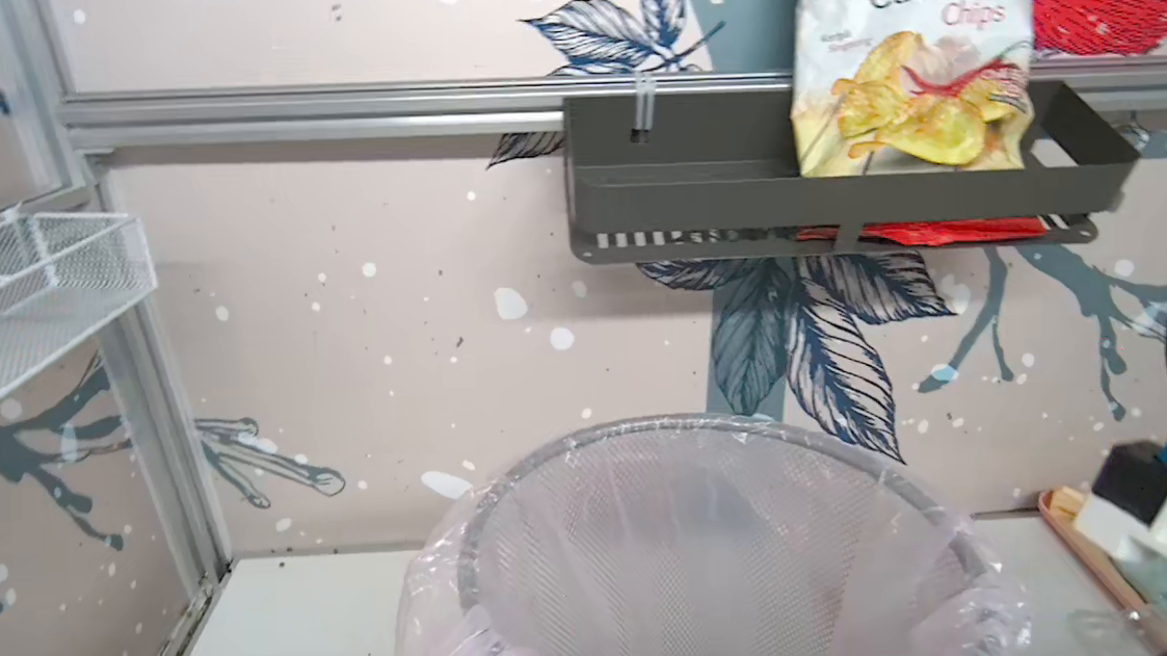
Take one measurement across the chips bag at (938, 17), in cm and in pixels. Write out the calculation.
Physical size ≈ 16.2 cm
Edges: (797, 17), (1031, 17)
Apparent size = 1031 - 797 = 234 px
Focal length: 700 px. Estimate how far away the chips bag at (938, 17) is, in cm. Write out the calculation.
Distance from the camera = focal length × physical size / apparent size = 700 × 16.2 / 234 = 48.5 cm
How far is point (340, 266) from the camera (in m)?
0.66
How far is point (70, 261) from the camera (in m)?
0.51
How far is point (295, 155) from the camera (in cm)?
60.9
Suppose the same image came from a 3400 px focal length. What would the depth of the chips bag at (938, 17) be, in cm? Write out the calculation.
Distance from the camera = focal length × physical size / apparent size = 3400 × 16.2 / 234 = 235.4 cm
